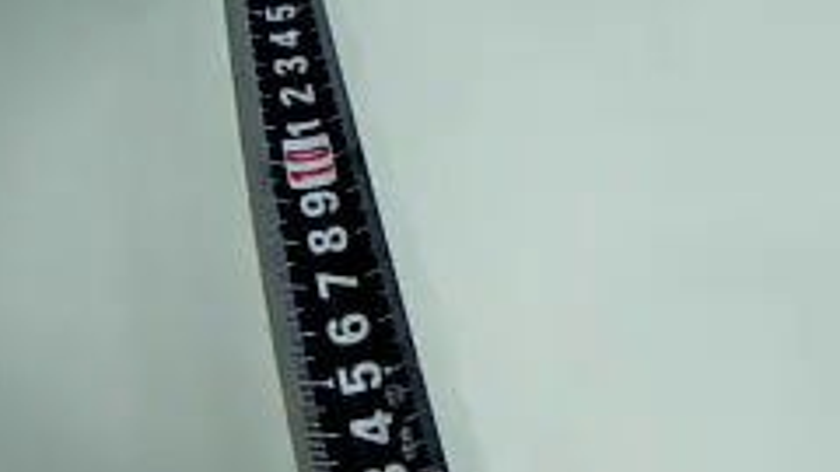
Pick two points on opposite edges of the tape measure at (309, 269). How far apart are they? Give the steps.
Real size ≈ 2.5 cm
Edge pixels: (267, 281), (385, 249)
Size in the image = √((385 - 267)² + (281 - 249)²) = 122 px
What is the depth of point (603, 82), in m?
0.18
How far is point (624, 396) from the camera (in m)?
0.14
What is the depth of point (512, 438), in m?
0.14
